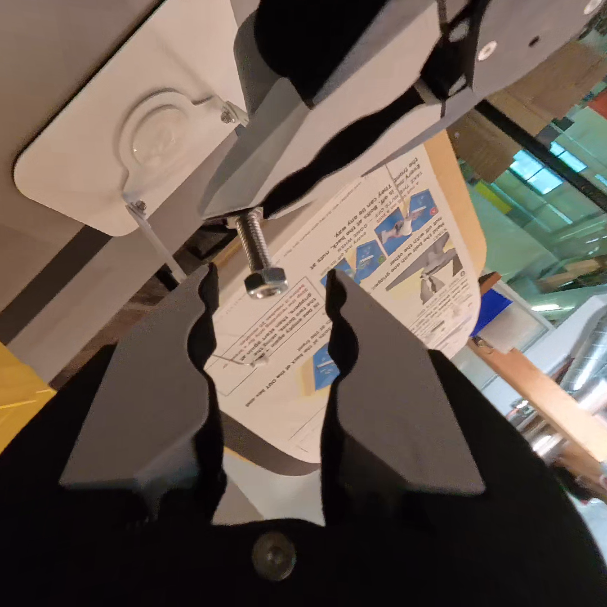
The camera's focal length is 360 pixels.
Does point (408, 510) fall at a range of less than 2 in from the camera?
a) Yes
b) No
b) No
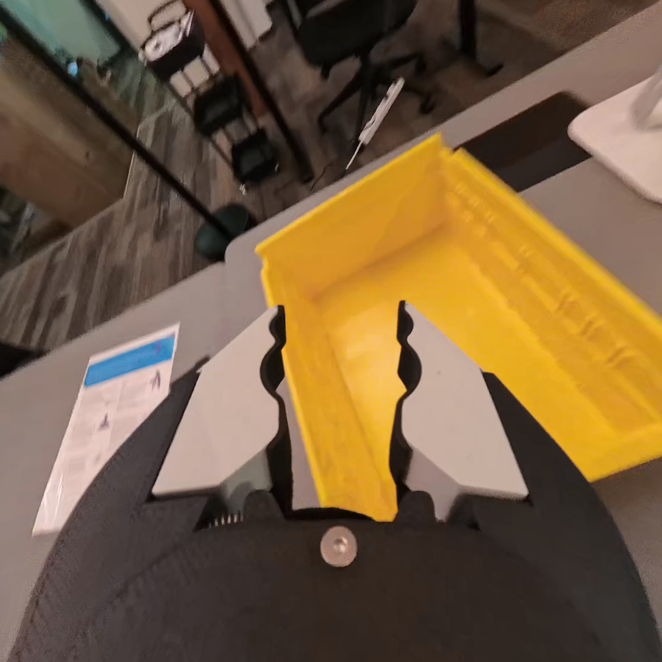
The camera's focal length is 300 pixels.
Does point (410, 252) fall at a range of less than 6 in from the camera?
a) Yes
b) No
b) No
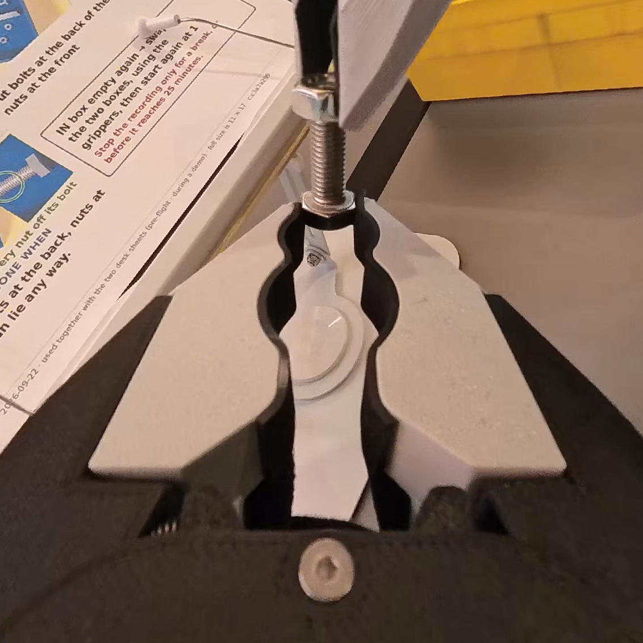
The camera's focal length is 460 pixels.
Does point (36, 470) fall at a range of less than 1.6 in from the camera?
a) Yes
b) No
b) No
